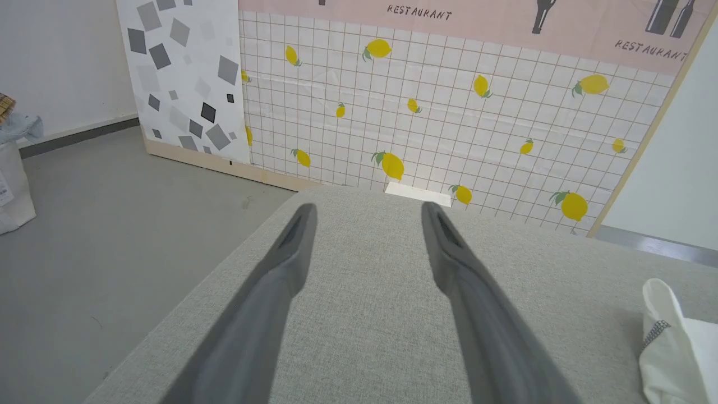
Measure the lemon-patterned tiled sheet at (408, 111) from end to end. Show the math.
Physical span ≈ 125.4 cm
Endpoints: (242, 77), (633, 157)
Apparent span = √((633 - 242)² + (157 - 77)²) = 399 px
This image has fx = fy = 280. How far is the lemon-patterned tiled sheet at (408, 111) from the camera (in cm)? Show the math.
Depth = focal length · physical span / apparent span = 280 · 125.4 / 399 = 88.0 cm
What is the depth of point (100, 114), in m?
1.385
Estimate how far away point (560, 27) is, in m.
0.681
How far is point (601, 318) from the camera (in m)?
0.264
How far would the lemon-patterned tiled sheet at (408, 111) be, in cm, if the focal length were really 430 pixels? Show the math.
Depth = focal length · physical span / apparent span = 430 · 125.4 / 399 = 135.1 cm
